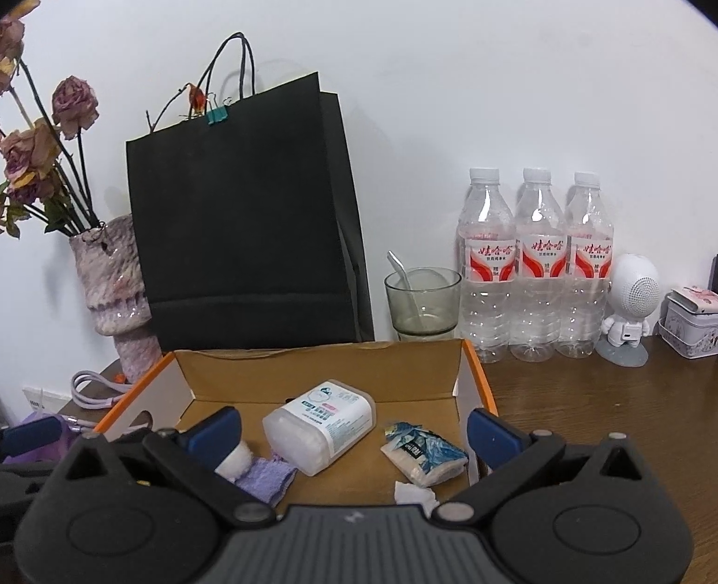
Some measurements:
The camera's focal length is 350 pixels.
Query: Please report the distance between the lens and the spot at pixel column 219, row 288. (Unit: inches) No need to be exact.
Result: roughly 14 in
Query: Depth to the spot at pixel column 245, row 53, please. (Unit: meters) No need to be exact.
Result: roughly 0.35 m
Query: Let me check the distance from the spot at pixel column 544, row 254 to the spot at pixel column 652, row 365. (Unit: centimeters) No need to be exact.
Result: roughly 22 cm
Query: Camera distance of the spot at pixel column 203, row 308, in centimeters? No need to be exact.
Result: roughly 35 cm
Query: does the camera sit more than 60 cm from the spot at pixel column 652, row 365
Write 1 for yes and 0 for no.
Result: 0
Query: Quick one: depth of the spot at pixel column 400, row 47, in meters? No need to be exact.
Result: roughly 0.33 m
